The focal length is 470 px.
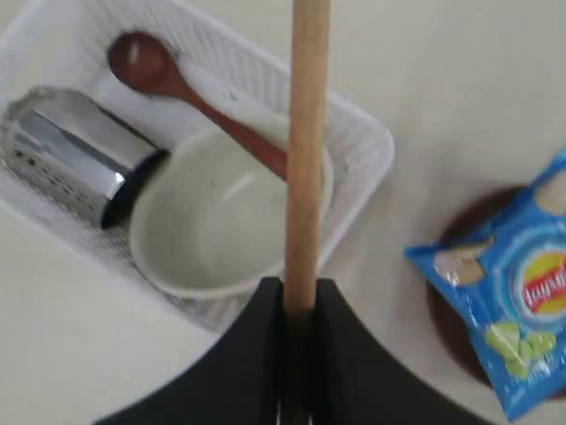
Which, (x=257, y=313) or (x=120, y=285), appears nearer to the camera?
(x=257, y=313)

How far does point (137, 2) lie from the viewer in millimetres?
315

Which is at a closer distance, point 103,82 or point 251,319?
point 251,319

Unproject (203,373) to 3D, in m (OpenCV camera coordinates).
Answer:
(-0.012, 0.025, 0.074)

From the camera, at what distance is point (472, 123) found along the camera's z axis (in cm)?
33.4

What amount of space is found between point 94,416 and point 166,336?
72 millimetres

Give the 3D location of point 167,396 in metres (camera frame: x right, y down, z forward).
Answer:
(-0.016, 0.025, 0.066)

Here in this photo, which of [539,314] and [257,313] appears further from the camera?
[539,314]

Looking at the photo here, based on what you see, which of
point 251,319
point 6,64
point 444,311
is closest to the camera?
point 251,319

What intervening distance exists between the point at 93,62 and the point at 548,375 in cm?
35.9

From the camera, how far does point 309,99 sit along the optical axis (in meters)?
0.085

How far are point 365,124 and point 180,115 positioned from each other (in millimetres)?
136

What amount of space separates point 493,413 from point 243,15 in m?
0.329

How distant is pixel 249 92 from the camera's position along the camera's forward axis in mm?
329

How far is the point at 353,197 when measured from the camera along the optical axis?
0.296m

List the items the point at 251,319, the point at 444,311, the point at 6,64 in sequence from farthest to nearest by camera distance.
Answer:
1. the point at 444,311
2. the point at 6,64
3. the point at 251,319

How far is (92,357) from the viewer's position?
1.084ft

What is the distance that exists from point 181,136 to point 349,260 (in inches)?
5.91

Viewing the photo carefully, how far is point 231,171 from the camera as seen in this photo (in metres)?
0.330

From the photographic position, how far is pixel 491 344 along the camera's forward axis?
0.285 meters

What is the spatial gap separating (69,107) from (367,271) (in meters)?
0.223

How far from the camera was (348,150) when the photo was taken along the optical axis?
0.323 m

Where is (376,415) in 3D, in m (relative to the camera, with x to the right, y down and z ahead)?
(0.012, 0.026, 0.061)
